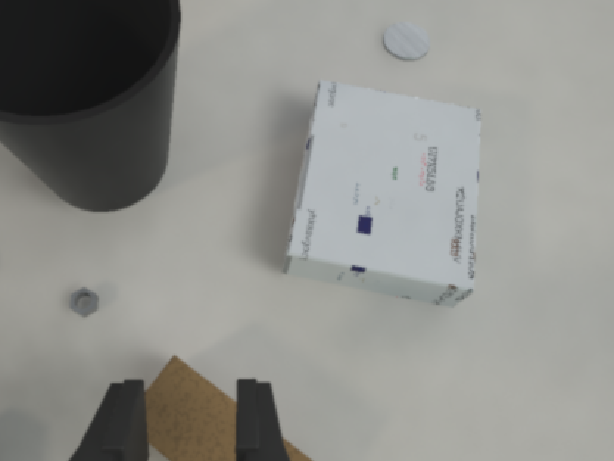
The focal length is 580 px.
Q: Give the depth of point (373,145) relative to the camera.
A: 0.239 metres
Q: Out of the box @ (202,430) and the nut @ (78,296), which one is the farther away?
A: the nut
Q: Please report the distance between the lens and point (251,218).
A: 0.245 metres
